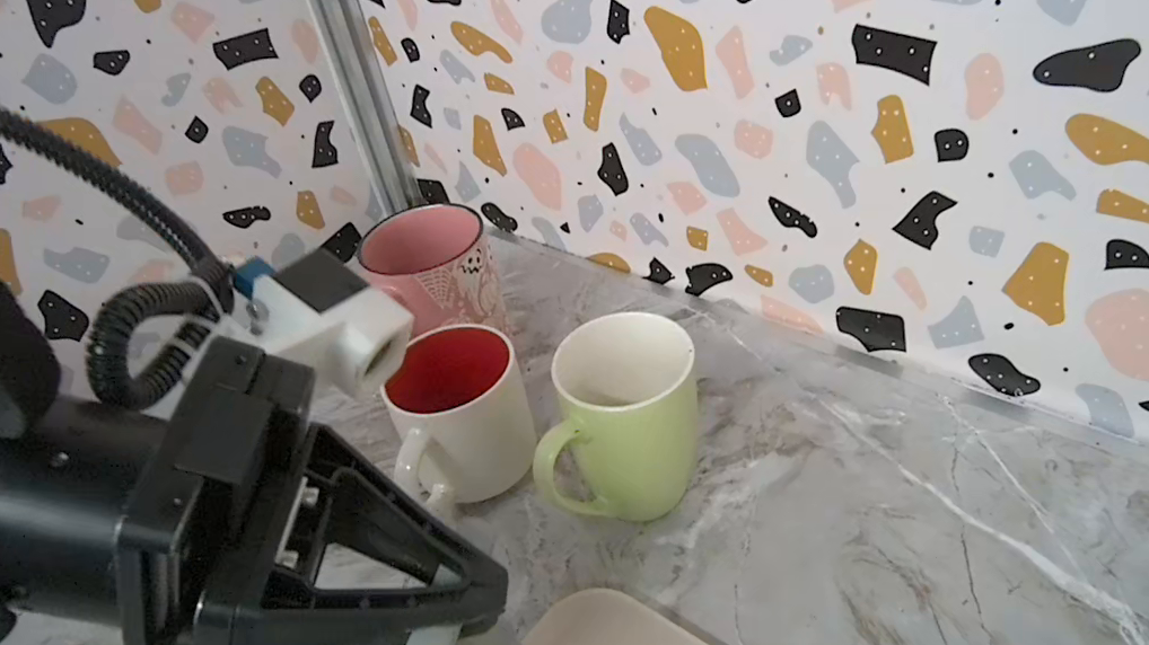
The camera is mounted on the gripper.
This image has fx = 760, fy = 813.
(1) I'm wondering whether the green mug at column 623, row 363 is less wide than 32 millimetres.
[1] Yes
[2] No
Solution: [2]
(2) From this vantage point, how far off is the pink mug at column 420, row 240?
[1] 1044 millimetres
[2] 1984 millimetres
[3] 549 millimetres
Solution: [3]
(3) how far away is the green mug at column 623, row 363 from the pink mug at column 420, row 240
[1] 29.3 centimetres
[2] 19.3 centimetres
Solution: [2]
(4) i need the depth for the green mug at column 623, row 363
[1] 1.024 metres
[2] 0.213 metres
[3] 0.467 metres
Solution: [3]
